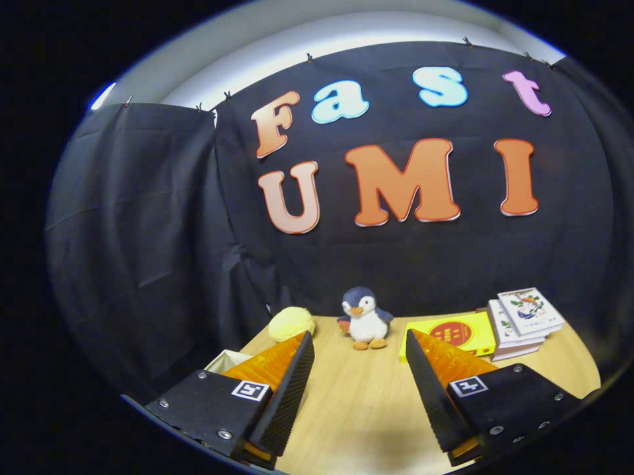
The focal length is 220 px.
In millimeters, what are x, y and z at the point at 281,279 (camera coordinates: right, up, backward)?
(-186, -237, -1064)

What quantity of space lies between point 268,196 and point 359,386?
2.809ft

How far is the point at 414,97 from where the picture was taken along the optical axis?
1.669ft

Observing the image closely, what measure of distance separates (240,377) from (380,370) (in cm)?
52.1

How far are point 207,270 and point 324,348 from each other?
685 millimetres

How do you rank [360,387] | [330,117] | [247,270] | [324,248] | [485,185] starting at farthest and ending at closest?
[247,270], [324,248], [330,117], [485,185], [360,387]

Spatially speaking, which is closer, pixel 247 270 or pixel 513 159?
pixel 513 159

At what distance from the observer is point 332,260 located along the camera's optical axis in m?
0.84

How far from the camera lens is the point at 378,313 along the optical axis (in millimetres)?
579

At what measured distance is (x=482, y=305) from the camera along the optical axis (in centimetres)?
57.5

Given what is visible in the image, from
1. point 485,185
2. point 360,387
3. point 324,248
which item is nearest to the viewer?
point 360,387

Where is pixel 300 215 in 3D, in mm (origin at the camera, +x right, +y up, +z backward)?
(-66, 100, -854)

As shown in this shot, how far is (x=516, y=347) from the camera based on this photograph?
28.8cm

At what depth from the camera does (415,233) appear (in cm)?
64.6

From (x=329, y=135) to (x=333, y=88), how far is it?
239mm

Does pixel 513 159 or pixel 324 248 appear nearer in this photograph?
pixel 513 159

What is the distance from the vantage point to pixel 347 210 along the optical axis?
2.444 feet

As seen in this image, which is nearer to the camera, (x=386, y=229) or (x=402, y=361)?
(x=402, y=361)

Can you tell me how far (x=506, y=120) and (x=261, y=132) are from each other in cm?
95.5

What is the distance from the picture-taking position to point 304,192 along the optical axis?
0.81 meters

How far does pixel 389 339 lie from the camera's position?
1.875ft

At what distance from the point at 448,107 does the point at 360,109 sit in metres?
0.29

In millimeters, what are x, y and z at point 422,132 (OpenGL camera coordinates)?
(307, 381, -539)
